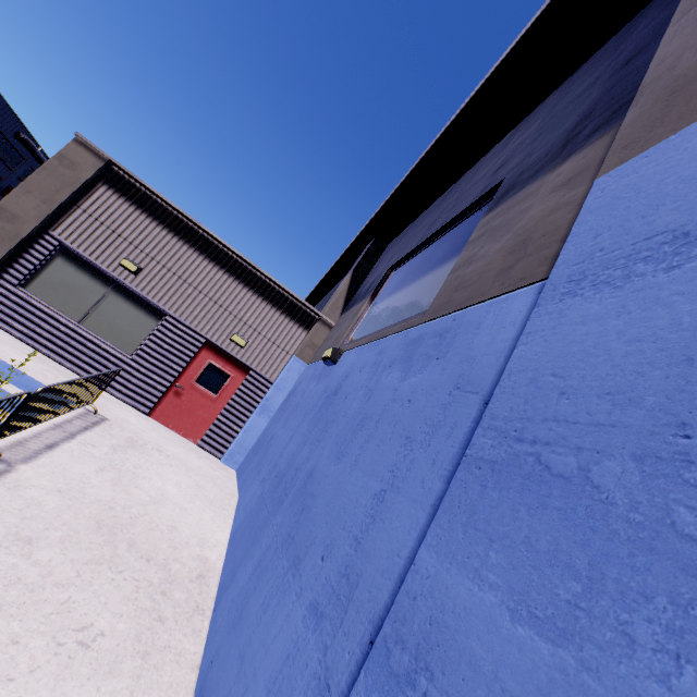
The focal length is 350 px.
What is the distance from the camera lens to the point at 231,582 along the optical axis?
14.2ft

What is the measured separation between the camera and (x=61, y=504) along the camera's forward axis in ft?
13.9

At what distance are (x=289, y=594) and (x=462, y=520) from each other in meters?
2.46

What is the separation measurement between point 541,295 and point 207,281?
9885mm

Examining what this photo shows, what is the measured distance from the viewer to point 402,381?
12.2ft

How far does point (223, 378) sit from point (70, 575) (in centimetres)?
660

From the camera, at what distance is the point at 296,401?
823 cm

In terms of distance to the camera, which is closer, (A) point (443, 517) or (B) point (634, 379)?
(B) point (634, 379)

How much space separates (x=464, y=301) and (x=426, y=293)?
175cm

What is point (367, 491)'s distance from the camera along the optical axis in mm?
2906

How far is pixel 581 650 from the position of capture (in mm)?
729

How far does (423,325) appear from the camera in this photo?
4234mm

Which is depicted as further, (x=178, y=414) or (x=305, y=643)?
(x=178, y=414)

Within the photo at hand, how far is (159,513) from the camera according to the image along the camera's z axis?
17.1 feet

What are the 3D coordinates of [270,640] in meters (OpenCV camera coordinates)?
(-0.61, 2.30, 2.75)

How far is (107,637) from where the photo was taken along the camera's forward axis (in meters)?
3.26

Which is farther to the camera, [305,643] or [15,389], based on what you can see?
[15,389]

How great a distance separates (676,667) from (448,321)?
10.5 ft

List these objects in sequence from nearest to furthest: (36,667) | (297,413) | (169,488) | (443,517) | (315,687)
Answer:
1. (443,517)
2. (315,687)
3. (36,667)
4. (169,488)
5. (297,413)

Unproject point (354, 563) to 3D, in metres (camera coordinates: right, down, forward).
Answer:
(0.04, 1.51, 2.45)

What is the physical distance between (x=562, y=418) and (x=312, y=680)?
2210 mm

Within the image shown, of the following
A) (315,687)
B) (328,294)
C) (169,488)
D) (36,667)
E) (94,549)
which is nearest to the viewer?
(315,687)

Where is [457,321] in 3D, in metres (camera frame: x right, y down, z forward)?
(1.09, -0.27, 3.46)
